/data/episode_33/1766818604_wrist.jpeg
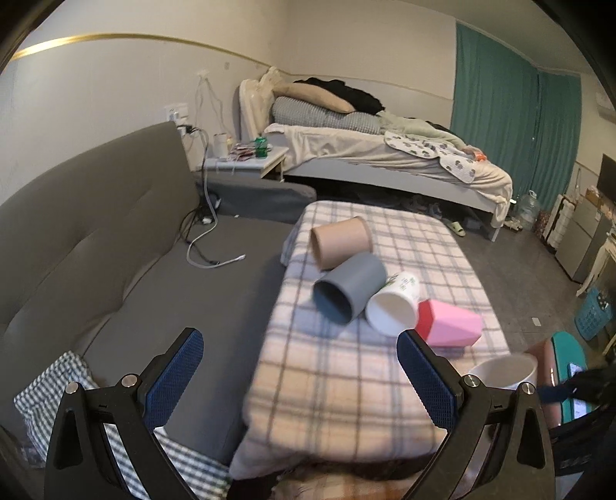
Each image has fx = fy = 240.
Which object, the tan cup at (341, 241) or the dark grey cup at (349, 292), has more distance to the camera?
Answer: It would be the tan cup.
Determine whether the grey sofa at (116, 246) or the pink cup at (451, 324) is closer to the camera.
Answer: That's the pink cup.
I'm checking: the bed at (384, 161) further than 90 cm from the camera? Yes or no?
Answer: Yes.
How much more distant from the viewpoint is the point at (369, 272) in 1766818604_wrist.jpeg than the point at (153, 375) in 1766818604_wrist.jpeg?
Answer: 25.2 cm more distance.
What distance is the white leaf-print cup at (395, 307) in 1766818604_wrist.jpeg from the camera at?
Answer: About 28.6 cm.
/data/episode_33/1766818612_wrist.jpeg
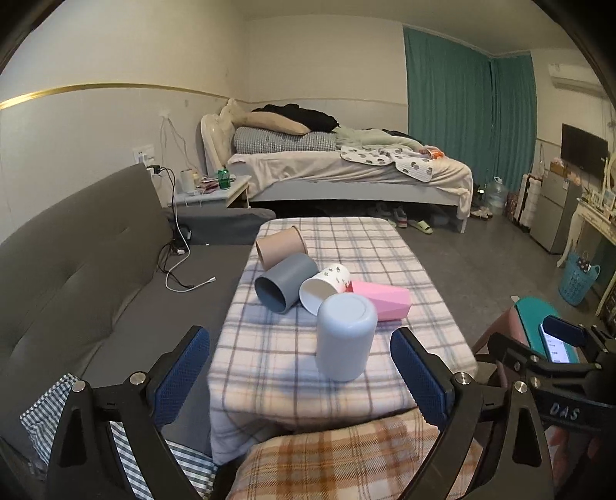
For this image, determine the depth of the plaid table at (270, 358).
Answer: Roughly 31.6 cm.
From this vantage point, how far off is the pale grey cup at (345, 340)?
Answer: The depth is 23.9 cm.
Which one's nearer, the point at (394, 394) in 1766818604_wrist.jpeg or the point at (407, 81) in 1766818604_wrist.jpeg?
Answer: Closer: the point at (394, 394) in 1766818604_wrist.jpeg
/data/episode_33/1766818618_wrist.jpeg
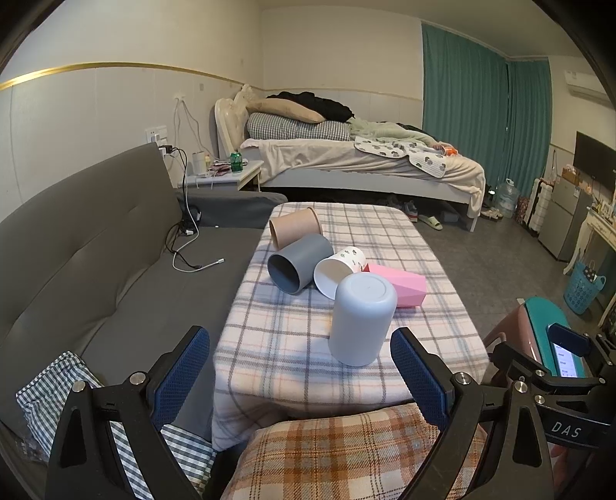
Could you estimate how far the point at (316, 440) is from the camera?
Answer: Depth: 17.7 cm.
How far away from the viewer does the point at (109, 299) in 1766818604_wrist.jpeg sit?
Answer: Close to 52.8 cm.
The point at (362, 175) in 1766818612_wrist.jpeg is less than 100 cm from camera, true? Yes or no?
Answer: No.
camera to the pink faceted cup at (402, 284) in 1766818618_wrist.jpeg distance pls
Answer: I'd estimate 32.3 cm.
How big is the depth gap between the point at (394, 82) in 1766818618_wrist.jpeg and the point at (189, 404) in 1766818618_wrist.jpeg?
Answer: Looks like 182.2 cm.
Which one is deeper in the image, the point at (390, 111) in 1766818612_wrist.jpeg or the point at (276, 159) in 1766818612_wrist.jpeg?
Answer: Farther: the point at (390, 111) in 1766818612_wrist.jpeg
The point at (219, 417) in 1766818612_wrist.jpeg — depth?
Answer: 25.7 cm or so.
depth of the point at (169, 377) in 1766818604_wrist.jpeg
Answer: Close to 7.3 cm.
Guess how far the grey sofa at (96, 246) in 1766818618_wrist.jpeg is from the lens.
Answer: Looks like 54.6 cm.
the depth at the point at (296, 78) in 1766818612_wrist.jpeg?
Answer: 237.1 cm.
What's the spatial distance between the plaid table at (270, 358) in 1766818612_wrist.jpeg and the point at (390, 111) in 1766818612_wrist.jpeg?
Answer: Best guess: 331.9 cm.
